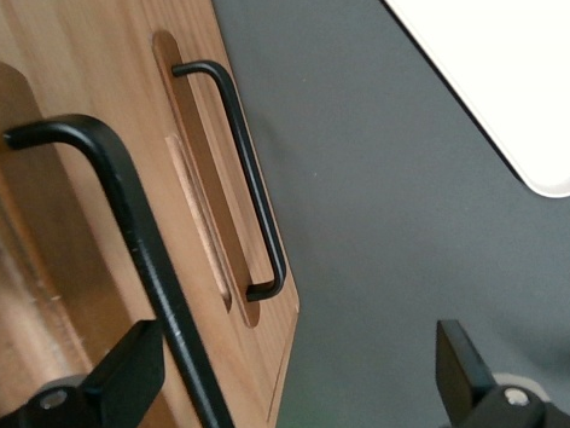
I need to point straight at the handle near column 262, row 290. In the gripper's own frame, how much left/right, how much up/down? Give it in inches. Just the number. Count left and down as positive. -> (1.3, 2.1)
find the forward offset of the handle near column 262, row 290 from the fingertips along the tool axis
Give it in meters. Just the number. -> 0.167
